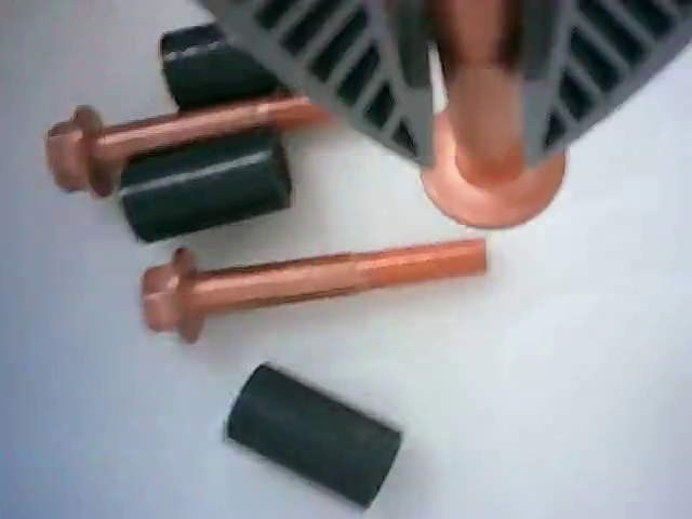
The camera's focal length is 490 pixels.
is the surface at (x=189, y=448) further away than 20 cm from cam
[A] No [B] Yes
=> [B]
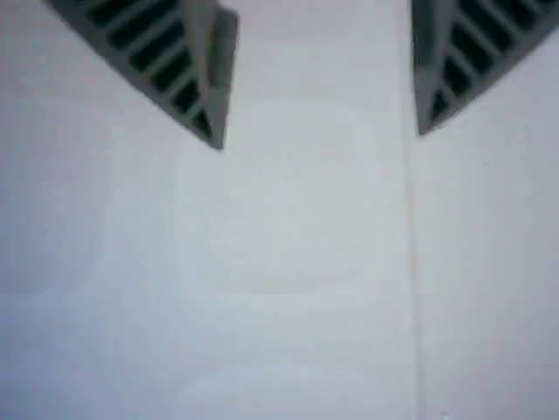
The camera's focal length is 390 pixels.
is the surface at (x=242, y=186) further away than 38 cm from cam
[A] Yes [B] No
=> [B]
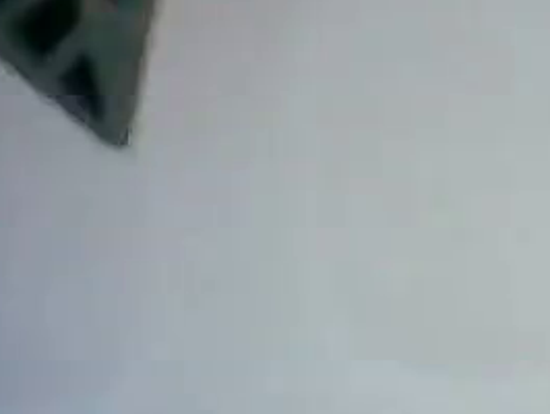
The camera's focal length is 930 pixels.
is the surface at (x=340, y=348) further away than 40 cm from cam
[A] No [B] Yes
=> [A]
